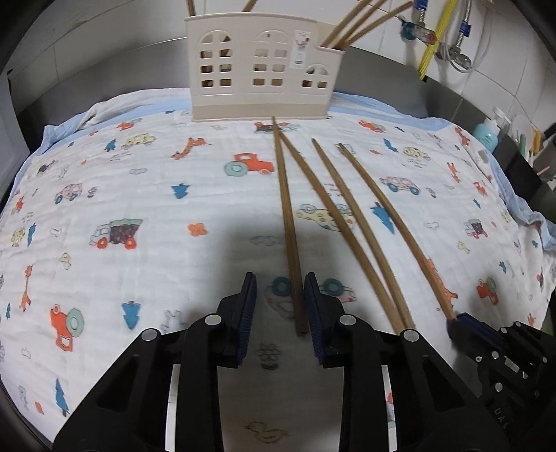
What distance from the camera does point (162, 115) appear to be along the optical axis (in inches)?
9.70

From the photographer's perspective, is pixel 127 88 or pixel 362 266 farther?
pixel 127 88

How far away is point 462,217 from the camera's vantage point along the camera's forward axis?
19.0 cm

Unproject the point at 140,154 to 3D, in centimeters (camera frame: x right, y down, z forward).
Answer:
(-15.4, -7.8, 19.0)

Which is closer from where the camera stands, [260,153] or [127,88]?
[260,153]

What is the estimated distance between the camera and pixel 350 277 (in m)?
0.135

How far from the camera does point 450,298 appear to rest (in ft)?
0.422

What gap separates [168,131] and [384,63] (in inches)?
15.88

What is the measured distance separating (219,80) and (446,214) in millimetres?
300

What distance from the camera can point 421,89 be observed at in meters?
0.338

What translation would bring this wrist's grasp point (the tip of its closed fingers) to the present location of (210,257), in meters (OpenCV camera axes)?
(-0.045, -0.014, 0.002)

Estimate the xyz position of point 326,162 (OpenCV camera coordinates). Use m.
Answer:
(0.046, -0.062, 0.203)

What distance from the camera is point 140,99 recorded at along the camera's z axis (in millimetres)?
248

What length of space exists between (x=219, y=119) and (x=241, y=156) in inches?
3.47

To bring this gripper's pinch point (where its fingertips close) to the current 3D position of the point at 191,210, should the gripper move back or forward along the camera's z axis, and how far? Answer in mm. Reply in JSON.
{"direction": "forward", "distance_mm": 23}

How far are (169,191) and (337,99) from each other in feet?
1.071

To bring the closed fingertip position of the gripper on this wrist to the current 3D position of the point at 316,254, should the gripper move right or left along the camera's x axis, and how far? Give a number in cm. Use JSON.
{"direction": "right", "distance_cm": 2.4}

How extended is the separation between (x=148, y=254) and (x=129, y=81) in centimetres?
32.7

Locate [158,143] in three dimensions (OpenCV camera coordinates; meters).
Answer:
(-0.138, -0.093, 0.203)

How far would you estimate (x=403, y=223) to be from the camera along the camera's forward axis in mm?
168

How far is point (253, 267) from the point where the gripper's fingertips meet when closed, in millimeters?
19

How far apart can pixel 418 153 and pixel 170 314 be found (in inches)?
13.91

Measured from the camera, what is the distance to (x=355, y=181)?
0.633ft

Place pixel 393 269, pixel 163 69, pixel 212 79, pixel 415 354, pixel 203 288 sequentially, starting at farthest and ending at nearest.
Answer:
pixel 163 69 → pixel 212 79 → pixel 393 269 → pixel 203 288 → pixel 415 354

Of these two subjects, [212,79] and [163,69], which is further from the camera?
[163,69]

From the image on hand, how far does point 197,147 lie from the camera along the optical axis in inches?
7.92

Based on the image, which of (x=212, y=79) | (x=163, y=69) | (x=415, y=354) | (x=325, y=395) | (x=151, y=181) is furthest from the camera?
(x=163, y=69)
